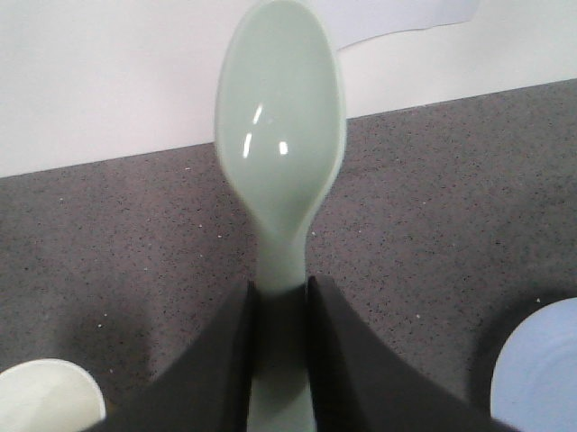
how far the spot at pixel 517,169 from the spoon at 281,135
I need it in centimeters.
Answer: I get 45 centimeters.
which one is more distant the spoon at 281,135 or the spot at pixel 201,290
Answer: The spot at pixel 201,290 is further.
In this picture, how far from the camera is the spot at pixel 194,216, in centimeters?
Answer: Roughly 47 centimeters from the viewpoint.
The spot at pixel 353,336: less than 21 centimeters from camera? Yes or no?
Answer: Yes
